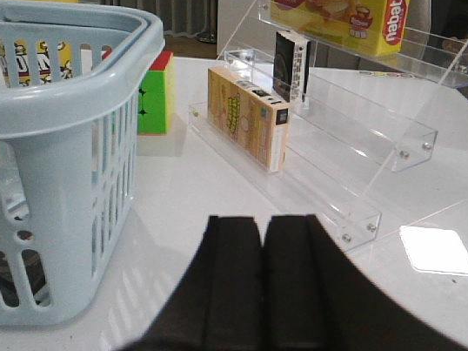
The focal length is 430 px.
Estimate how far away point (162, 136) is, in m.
0.569
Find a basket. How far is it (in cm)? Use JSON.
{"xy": [57, 141], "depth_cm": 21.5}
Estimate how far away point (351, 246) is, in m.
0.397
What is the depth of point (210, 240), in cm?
9.9
